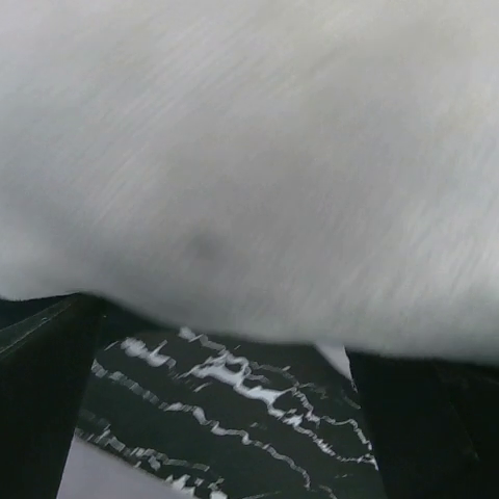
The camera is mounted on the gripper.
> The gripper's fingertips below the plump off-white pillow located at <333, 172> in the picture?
yes
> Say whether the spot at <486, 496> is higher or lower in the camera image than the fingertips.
lower
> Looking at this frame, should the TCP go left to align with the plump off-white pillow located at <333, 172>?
no
